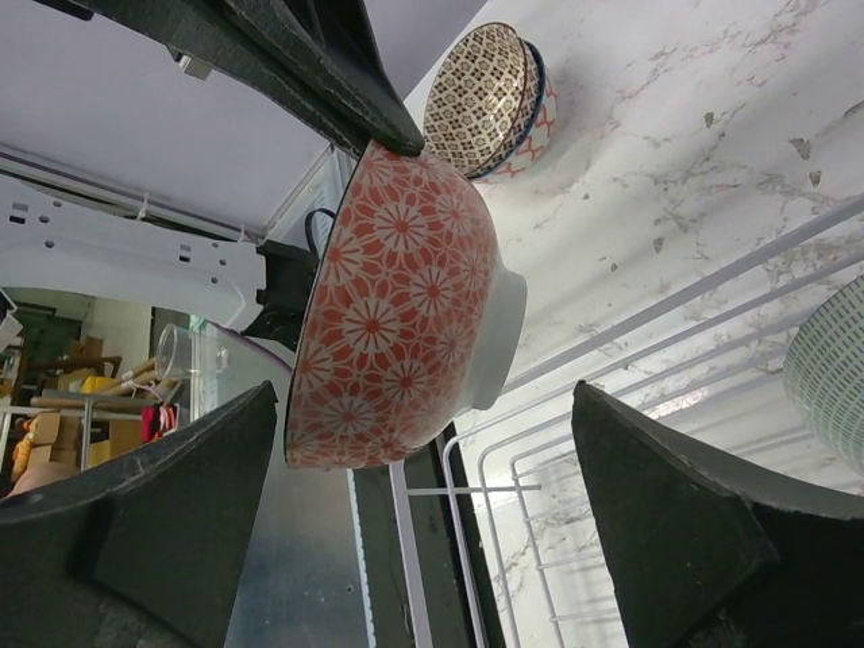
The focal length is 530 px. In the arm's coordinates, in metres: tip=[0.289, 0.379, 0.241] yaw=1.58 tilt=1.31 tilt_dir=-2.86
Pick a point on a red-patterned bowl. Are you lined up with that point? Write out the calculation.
Red-patterned bowl: pixel (412, 327)
Going straight down, the gripper lands at: (422, 398)
Offset right in the picture ≈ 0.015 m
Offset up in the picture ≈ 0.014 m
Picture right, in the arm's axes = (cos(yaw), sin(yaw)) = (cos(1.58), sin(1.58)) = (-0.009, 1.000)
Picture up, in the arm's axes = (-sin(yaw), cos(yaw)) = (-1.000, -0.009)
Move = offset right · picture right + offset up · picture up = 0.015 · (-0.009, 1.000) + 0.014 · (-1.000, -0.009) = (-0.014, 0.015) m
New position = tip + move = (0.289, 0.379) + (-0.014, 0.015) = (0.275, 0.394) m
Length of the move = √((-0.014)² + 0.015²) = 0.021 m
Lined up (within 0.02 m)? 0.021 ≥ 0.02, so no
